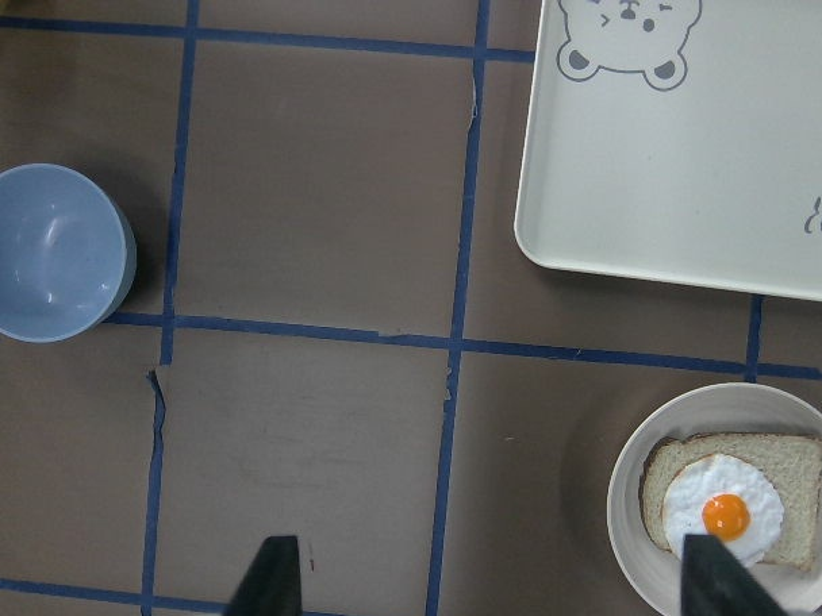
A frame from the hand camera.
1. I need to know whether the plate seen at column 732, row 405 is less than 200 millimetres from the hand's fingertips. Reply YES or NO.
NO.
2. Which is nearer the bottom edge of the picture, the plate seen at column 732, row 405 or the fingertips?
The fingertips.
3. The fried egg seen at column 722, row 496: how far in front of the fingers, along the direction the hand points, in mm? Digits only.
313
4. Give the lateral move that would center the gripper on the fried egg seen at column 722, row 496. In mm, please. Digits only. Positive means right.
+205
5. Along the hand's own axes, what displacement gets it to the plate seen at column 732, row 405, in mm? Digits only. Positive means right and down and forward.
+219, +43, +336
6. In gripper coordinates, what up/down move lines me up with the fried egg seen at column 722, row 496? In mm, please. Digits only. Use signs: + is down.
+109
